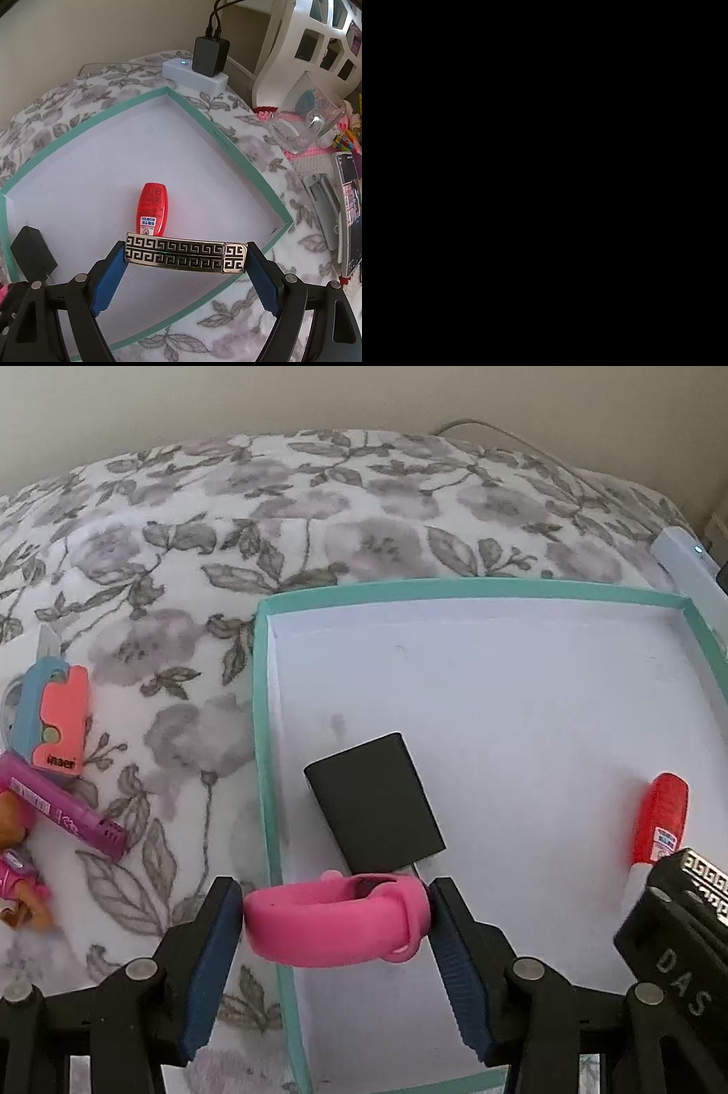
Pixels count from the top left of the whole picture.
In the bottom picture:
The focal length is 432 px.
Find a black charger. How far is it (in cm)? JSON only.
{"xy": [372, 812], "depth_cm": 16.2}
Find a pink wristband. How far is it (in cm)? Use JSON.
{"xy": [331, 924], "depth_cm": 9.8}
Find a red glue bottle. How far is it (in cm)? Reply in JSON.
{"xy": [659, 819], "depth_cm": 16.2}
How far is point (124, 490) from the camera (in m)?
0.309
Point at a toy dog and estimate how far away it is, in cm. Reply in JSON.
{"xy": [6, 865], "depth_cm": 16.9}
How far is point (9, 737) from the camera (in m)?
0.178
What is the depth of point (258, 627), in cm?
19.4
